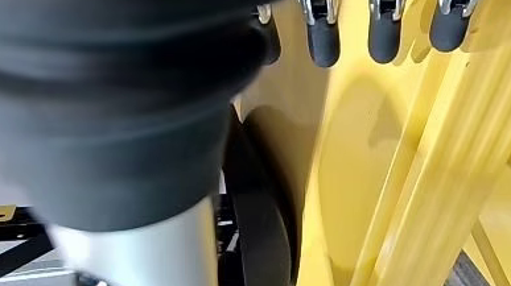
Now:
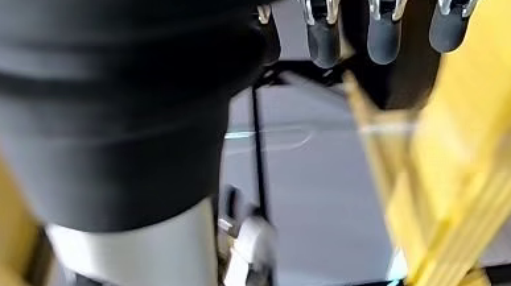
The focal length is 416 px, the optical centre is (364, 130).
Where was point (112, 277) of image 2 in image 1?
on the gripper
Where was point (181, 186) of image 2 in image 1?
on the gripper
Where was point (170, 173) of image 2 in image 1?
on the gripper
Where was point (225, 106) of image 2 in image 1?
on the gripper
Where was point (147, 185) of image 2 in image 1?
on the gripper
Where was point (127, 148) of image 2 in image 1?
on the gripper
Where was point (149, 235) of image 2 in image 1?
on the gripper
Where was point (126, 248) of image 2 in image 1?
on the gripper
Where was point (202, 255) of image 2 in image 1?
on the gripper
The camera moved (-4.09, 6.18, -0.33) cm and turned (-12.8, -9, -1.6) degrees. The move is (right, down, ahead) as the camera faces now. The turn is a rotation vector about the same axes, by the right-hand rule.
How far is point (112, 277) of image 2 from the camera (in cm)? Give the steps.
Match in image 1: it moves with the camera, so can't triangulate
Depth ≈ 8.0 cm
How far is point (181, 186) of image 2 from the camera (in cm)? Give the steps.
Match in image 1: it moves with the camera, so can't triangulate
Depth ≈ 7.2 cm
